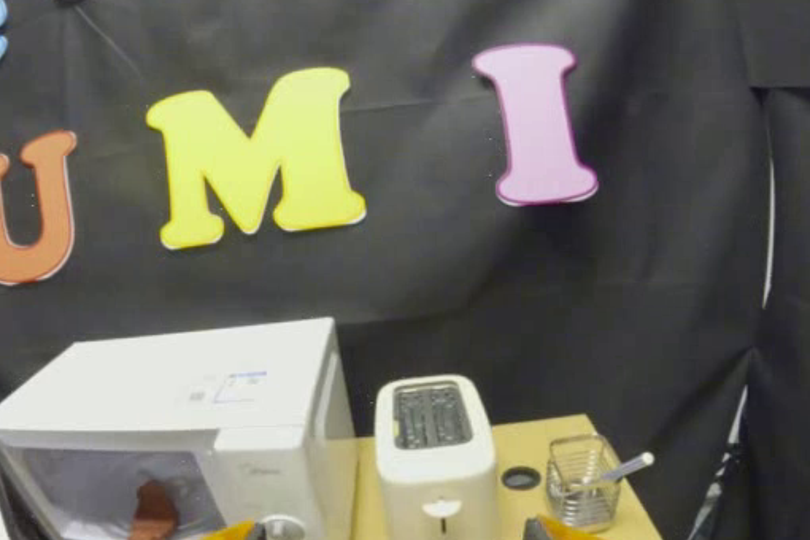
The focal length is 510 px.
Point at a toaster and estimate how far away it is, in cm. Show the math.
Location: (434, 469)
Endpoints: (378, 476), (496, 465)
Span in the image = √((496 − 378)² + (476 − 465)²) = 119 px
Actual span ≈ 12.0 cm
Depth = focal length × actual span / span in the image = 510 × 12.0 / 119 = 51.4 cm
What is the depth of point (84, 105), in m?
0.744
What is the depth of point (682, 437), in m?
0.958
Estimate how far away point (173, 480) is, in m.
0.618
